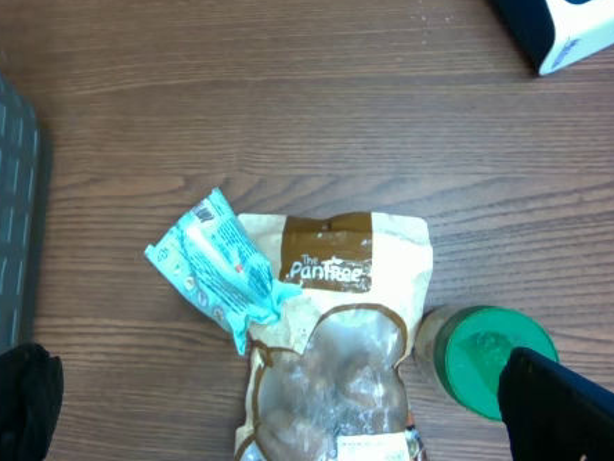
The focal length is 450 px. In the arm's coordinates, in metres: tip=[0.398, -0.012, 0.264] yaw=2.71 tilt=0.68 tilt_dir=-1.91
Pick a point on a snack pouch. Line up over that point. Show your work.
Snack pouch: pixel (327, 399)
Spot straight below the gripper: (291, 330)
Error right in the picture ≈ 0.025 m
Error up in the picture ≈ -0.047 m
Picture right, in the arm's axes = (cos(yaw), sin(yaw)) = (cos(2.71), sin(2.71)) = (-0.908, 0.418)
Picture up, in the arm's axes = (-sin(yaw), cos(yaw)) = (-0.418, -0.908)
Move = error right · picture right + error up · picture up = 0.025 · (-0.908, 0.418) + (-0.047) · (-0.418, -0.908) = (-0.003, 0.053) m
New position = tip + move = (0.398, -0.012) + (-0.003, 0.053) = (0.395, 0.041) m
Distance to move = √((-0.003)² + 0.053²) = 0.053 m
Lined up before the move (within 0.02 m)? 0.053 ≥ 0.02, so no
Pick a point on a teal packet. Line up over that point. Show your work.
Teal packet: pixel (206, 258)
Spot straight below the gripper: (291, 330)
Error right in the picture ≈ -0.062 m
Error up in the picture ≈ 0.052 m
Picture right, in the arm's axes = (cos(yaw), sin(yaw)) = (cos(2.71), sin(2.71)) = (-0.908, 0.418)
Picture up, in the arm's axes = (-sin(yaw), cos(yaw)) = (-0.418, -0.908)
Move = error right · picture right + error up · picture up = -0.062 · (-0.908, 0.418) + 0.052 · (-0.418, -0.908) = (0.035, -0.073) m
New position = tip + move = (0.398, -0.012) + (0.035, -0.073) = (0.433, -0.085) m
Distance to move = √(0.035² + (-0.073)²) = 0.081 m
Lined up before the move (within 0.02 m)? 0.081 ≥ 0.02, so no
